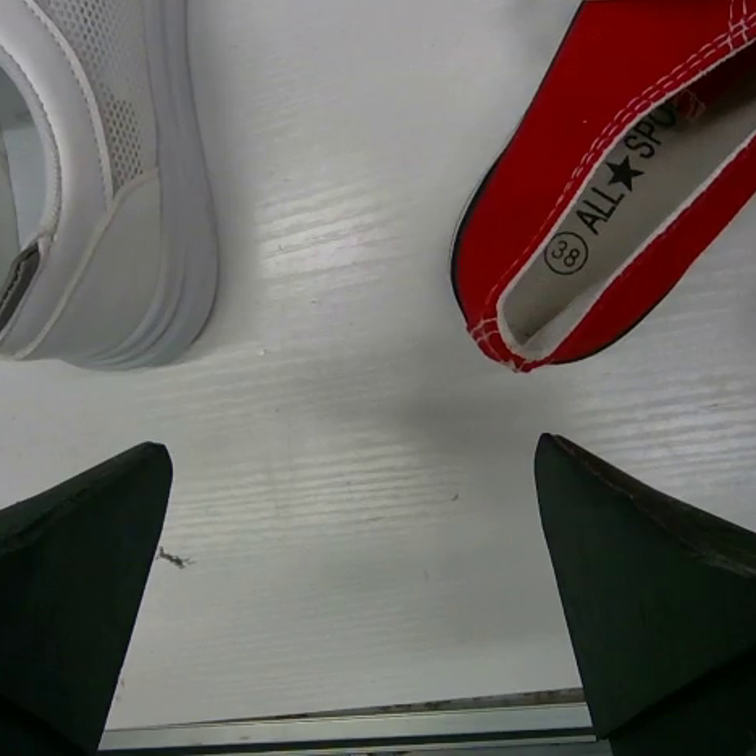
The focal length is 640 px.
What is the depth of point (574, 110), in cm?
15.8
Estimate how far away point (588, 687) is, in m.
0.116
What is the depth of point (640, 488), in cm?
10.8
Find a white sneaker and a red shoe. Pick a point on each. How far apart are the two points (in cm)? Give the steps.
White sneaker: at (96, 197), depth ~ 16.9 cm
Red shoe: at (630, 210), depth ~ 18.6 cm
Difference in the image plane ~ 14.9 cm
Depth difference = 18.6 - 16.9 = 1.7 cm
Distance = sqrt(difference in the image plane**2 + depth difference**2) = sqrt(14.9**2 + 1.7**2) = 15.0 cm
